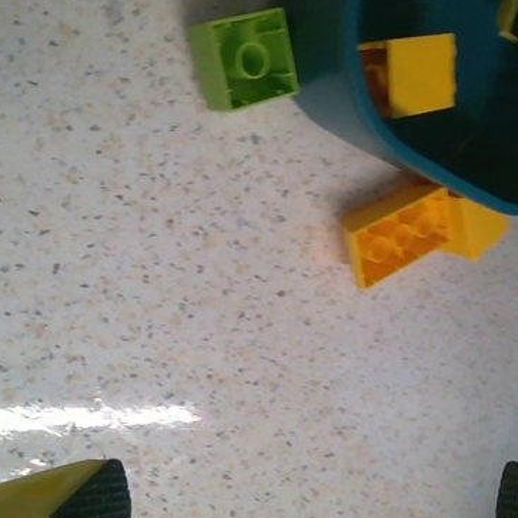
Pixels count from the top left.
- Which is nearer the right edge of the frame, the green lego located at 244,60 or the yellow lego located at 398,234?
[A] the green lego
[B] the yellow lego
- B
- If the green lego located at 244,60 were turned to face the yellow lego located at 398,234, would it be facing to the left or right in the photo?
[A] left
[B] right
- B
